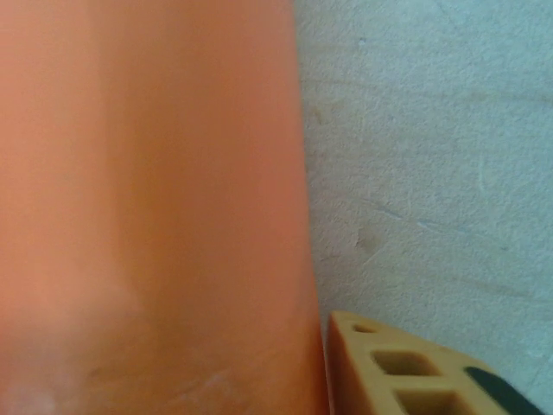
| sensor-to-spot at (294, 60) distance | 86 millimetres |
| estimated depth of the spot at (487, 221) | 81 millimetres |
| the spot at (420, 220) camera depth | 86 millimetres |
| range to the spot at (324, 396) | 78 millimetres |
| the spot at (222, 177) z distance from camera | 61 millimetres |
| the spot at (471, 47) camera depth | 77 millimetres |
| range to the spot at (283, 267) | 70 millimetres |
